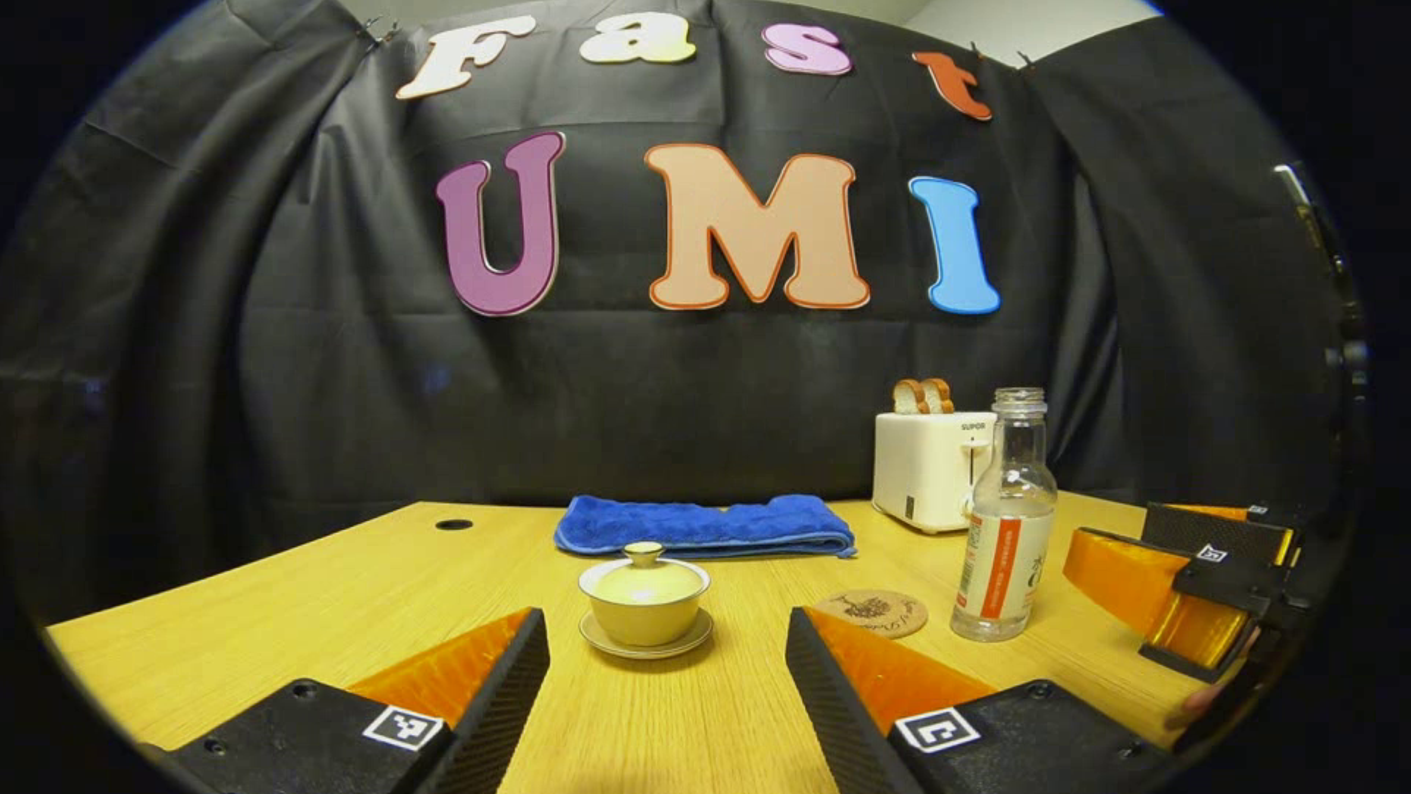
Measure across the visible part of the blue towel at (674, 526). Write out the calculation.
Actual span ≈ 32.7 cm
Edge pixels: (559, 526), (847, 526)
Span in the image = 847 − 559 = 288 px
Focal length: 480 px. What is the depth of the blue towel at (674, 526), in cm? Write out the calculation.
Distance = focal length × actual span ÷ span in the image = 480 × 32.7 ÷ 288 = 54.5 cm
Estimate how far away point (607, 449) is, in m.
0.74
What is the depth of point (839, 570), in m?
0.44
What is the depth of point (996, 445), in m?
0.26
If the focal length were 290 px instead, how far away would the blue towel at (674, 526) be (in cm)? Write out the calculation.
Distance = focal length × actual span ÷ span in the image = 290 × 32.7 ÷ 288 = 32.9 cm
